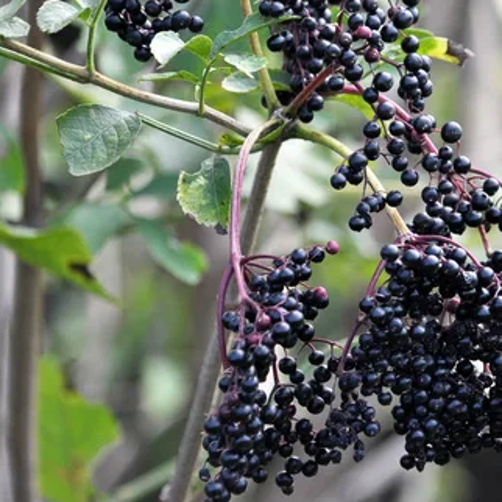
Tell me how far it is between the elderberry cluster near (278, 385) and the small green leaflet near (69, 438).
1: 271 mm 2: 413 mm
1
Give me the width of the elderberry cluster near (278, 385), please.
1: 45 mm 2: 90 mm
1
Which one is closer to the lens, the elderberry cluster near (278, 385) or the small green leaflet near (69, 438), in this image?
1: the elderberry cluster 2: the small green leaflet
1
